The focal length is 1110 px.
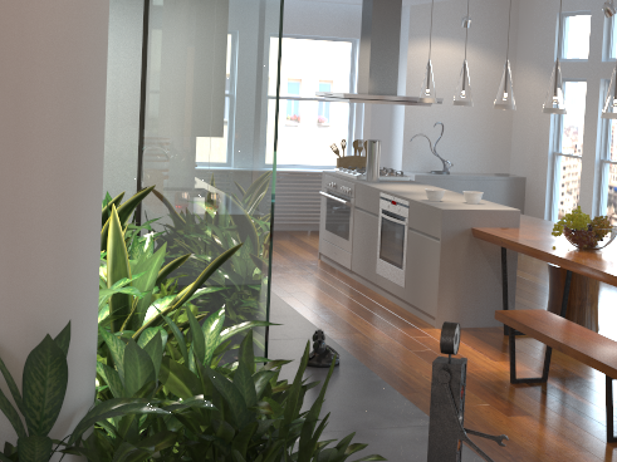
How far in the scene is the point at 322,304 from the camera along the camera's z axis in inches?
331

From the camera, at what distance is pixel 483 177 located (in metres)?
11.9

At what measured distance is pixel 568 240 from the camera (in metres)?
6.83

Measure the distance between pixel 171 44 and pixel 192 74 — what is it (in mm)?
747

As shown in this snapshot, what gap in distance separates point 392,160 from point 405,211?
4130mm

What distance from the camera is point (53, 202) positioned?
120 inches

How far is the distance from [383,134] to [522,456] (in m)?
7.65

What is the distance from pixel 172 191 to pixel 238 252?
1.70 metres

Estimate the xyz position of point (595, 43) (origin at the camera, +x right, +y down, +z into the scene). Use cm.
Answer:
(280, -183, 1061)

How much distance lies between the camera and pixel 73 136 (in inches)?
120

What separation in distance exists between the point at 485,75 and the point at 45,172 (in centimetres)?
968

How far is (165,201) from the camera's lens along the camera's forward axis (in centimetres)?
639

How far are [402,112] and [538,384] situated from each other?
20.1 ft

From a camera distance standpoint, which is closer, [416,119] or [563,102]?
[563,102]

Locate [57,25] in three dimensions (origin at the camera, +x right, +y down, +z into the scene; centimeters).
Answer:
(-66, -54, 298)

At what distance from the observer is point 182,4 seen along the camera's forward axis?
19.4ft

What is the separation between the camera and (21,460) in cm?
299

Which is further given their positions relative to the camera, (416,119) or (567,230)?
(416,119)

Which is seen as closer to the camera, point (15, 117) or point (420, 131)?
point (15, 117)

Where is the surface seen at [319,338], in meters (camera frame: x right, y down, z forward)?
(0.05, 0.48, 5.08)

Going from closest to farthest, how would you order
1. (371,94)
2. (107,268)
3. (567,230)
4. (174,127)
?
(107,268), (174,127), (567,230), (371,94)

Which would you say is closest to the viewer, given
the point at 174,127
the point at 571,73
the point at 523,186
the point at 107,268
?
the point at 107,268

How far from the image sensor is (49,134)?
3.01m
